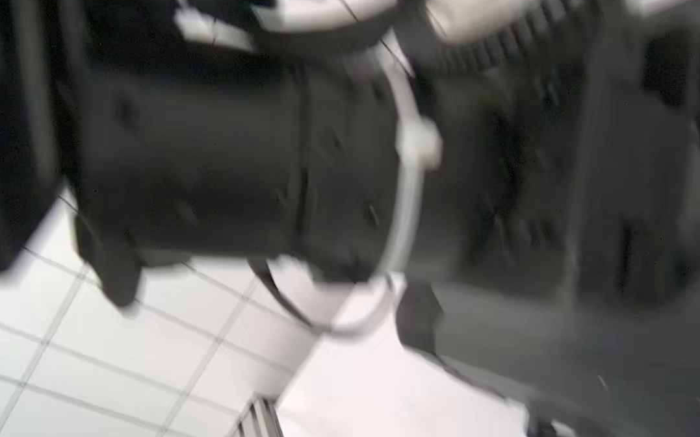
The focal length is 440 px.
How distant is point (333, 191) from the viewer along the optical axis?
10.7 cm

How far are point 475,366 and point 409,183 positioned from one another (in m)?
0.153

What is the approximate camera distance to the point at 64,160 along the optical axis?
0.312ft

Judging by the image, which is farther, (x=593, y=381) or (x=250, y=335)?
(x=250, y=335)

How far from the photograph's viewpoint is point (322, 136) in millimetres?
106

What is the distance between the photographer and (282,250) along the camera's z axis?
10.5 cm

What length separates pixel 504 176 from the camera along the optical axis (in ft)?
0.412

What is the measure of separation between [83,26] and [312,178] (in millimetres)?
55

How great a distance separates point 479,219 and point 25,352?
545mm

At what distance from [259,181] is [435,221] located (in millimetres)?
47

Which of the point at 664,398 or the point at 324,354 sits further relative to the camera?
the point at 324,354

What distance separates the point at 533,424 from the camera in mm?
253

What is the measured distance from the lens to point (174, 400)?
1.731ft

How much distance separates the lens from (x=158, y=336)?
1.647 ft

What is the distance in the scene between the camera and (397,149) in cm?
11.3

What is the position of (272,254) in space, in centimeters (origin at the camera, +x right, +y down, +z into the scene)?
(-1.9, 0.9, 10.5)

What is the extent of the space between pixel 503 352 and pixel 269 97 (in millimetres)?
180

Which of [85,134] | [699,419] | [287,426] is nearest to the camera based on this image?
[85,134]

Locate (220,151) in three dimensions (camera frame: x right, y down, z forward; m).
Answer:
(-0.029, -0.013, 0.098)

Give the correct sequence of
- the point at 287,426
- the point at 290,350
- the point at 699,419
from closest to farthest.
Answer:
1. the point at 699,419
2. the point at 287,426
3. the point at 290,350

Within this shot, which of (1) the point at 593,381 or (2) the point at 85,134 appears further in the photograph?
(1) the point at 593,381

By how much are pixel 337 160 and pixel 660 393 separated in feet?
0.520

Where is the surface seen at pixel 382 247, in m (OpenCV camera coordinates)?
(0.008, 0.007, 0.113)
